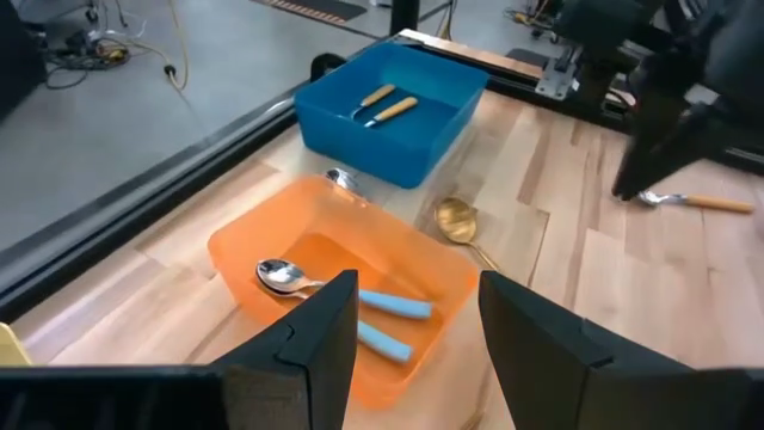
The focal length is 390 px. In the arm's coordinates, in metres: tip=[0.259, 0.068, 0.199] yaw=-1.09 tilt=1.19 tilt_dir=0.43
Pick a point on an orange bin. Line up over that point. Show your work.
Orange bin: pixel (240, 244)
Going straight down, the gripper lands: below the picture
Gap right in the picture: about -0.115 m
Gap up in the picture: about 0.163 m
Picture right, in the arm's axes = (cos(yaw), sin(yaw)) = (cos(-1.09), sin(-1.09)) = (0.462, -0.887)
Picture up, in the arm's axes = (-sin(yaw), cos(yaw)) = (0.887, 0.462)
Move = gap right * picture right + gap up * picture up = -0.115 * (0.462, -0.887) + 0.163 * (0.887, 0.462) = (0.091, 0.177) m
New position = tip + move = (0.259, 0.068) + (0.091, 0.177) = (0.350, 0.245) m
Distance to move = sqrt(0.091^2 + 0.177^2) = 0.199 m
Lined up to begin with (within 0.02 m)? 0.199 >= 0.02, so no
